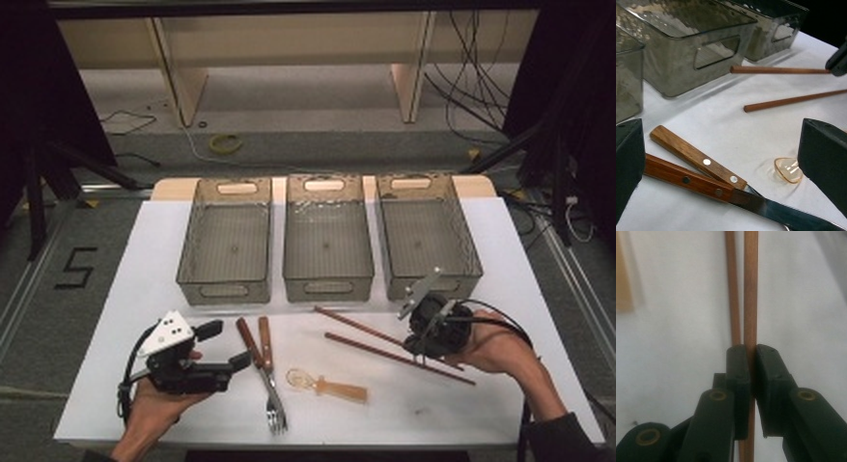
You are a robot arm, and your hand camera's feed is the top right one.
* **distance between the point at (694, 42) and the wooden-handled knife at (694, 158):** 12 cm
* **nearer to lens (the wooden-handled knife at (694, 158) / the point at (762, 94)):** The wooden-handled knife at (694, 158)
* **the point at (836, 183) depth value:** 8 cm
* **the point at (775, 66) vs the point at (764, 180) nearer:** The point at (764, 180)
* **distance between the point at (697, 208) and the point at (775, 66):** 29 cm
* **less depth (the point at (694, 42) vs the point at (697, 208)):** The point at (697, 208)
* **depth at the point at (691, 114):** 23 cm
